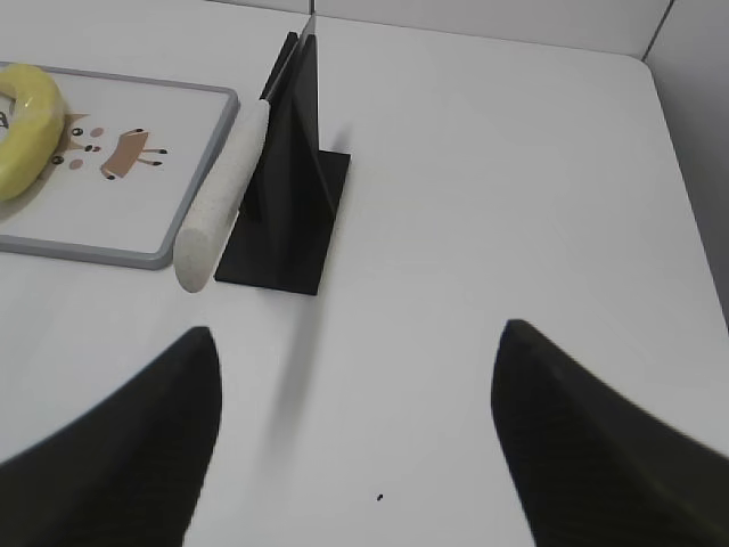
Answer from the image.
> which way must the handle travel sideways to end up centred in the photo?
right
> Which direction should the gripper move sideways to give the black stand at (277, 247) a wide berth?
right
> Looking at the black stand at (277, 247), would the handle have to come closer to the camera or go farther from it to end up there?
farther
